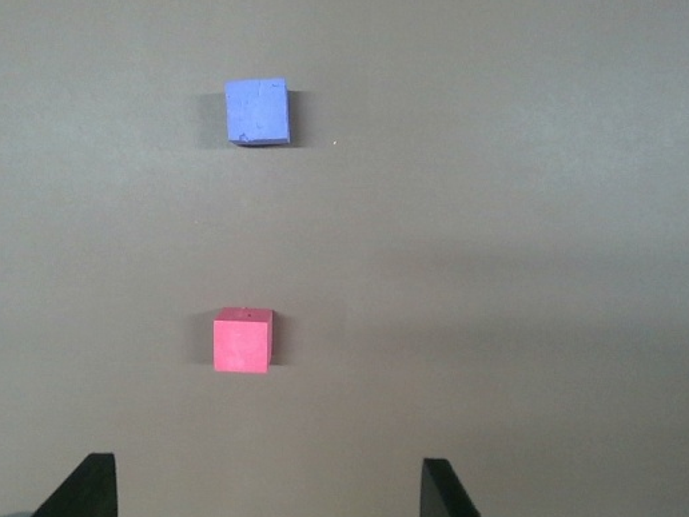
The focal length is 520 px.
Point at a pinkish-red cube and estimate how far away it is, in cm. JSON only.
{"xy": [242, 329], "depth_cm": 56.5}
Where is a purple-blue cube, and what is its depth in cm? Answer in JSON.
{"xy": [258, 102], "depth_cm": 51.7}
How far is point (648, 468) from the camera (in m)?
0.649
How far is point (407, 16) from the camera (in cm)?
55.3
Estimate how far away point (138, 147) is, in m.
0.586
